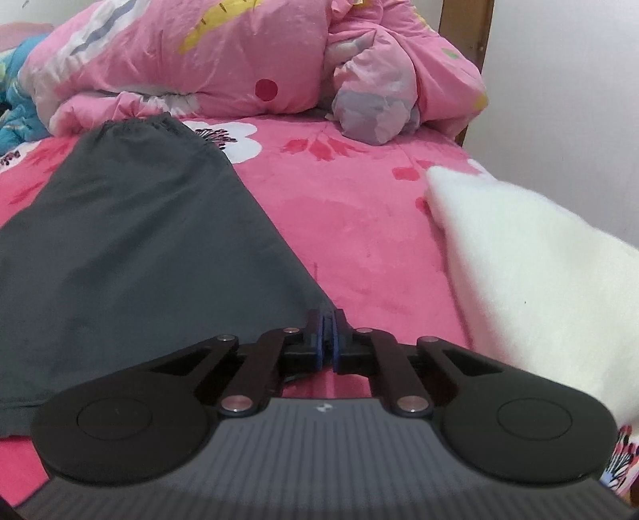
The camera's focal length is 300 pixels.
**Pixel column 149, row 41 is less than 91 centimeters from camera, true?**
Yes

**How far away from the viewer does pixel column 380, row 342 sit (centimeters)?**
9 centimeters

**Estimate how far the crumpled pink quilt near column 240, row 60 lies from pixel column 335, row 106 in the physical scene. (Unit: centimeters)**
20 centimeters

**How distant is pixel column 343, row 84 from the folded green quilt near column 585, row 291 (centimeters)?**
No folded green quilt in view

